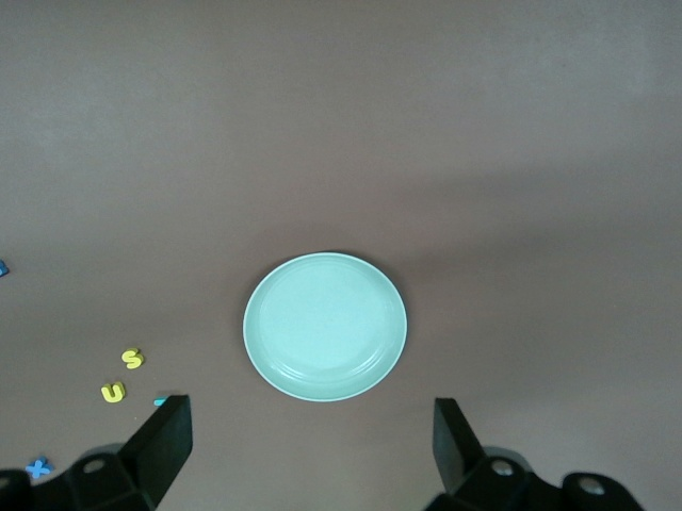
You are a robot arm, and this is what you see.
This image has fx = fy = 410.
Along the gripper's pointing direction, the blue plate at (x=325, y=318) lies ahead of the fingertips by thirty-five centimetres.
